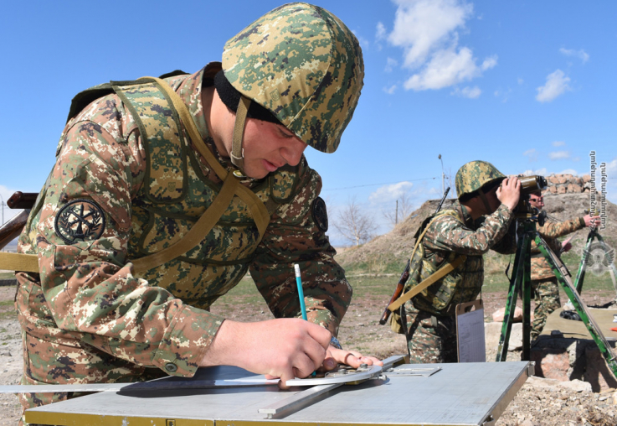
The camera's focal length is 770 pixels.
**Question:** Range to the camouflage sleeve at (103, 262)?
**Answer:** 1.3 m

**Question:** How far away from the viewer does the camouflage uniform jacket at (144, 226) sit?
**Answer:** 1.6 m

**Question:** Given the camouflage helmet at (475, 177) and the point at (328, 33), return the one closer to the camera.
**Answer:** the point at (328, 33)

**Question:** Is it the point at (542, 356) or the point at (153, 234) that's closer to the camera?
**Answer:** the point at (153, 234)

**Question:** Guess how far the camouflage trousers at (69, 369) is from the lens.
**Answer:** 1.5 m

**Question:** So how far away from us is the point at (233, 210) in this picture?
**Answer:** 1.7 m

